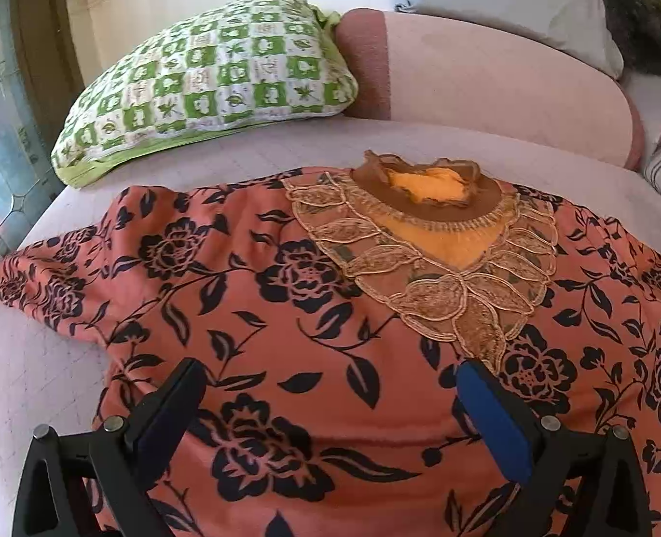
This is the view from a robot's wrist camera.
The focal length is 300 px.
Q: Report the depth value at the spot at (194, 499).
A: Around 9.8 cm
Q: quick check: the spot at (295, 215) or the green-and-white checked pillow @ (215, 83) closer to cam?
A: The spot at (295, 215)
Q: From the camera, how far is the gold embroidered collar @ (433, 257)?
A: Around 22.1 cm
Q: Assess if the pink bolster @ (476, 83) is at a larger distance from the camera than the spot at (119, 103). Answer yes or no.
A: Yes
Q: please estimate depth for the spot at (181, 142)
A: Around 37.4 cm
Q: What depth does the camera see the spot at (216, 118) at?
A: Around 35.2 cm
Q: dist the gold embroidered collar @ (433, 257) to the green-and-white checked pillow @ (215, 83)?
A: Around 35.5 cm
